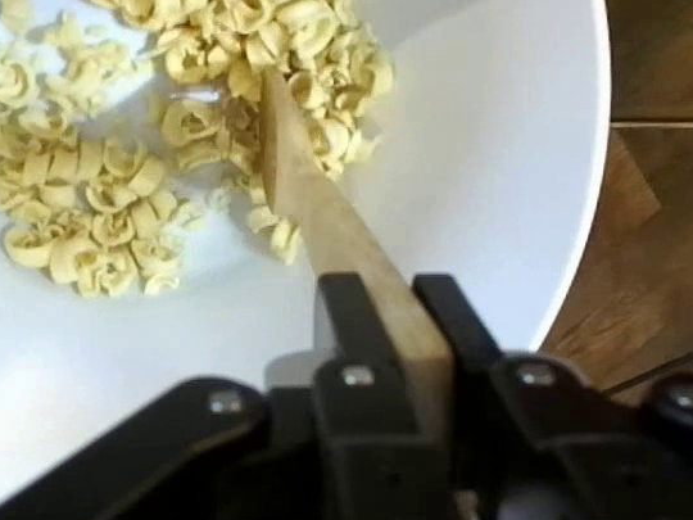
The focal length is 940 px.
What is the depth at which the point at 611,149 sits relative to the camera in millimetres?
1394

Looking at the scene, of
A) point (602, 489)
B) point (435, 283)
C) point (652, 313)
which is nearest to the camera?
point (602, 489)

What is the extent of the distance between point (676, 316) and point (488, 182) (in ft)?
4.19

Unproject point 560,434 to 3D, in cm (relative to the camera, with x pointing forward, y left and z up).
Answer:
(11.3, -2.4, -2.0)

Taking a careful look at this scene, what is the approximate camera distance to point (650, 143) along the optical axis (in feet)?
4.63

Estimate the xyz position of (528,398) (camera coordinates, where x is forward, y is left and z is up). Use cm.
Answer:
(12.7, -2.3, -1.8)

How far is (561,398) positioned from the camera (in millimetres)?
128

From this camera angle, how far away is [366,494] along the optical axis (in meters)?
0.10

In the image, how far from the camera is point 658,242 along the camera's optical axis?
1.45m

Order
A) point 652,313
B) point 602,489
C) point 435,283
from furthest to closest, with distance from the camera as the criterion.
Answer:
1. point 652,313
2. point 435,283
3. point 602,489

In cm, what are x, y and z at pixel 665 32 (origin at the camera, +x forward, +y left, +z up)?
(140.9, -44.7, 32.4)

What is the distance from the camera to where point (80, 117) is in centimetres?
28.8

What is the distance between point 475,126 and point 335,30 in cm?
5.2

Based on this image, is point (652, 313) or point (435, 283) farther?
point (652, 313)

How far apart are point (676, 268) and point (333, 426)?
143.3 cm

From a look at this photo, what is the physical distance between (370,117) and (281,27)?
4.2cm

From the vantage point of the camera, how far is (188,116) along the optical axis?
29.6cm

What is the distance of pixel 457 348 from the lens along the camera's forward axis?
144 millimetres

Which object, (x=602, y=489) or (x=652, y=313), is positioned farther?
(x=652, y=313)

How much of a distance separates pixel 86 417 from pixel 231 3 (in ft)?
0.43

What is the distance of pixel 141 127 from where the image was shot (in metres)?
0.30

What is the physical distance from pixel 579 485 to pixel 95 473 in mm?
52
